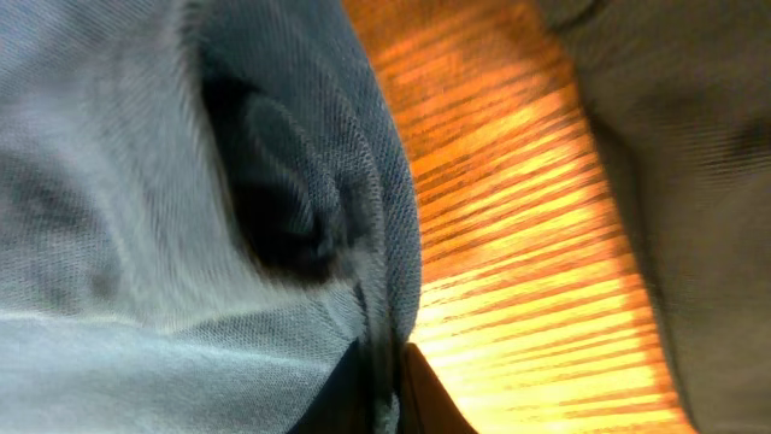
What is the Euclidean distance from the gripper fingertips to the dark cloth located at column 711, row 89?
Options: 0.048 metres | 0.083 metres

0.083 metres

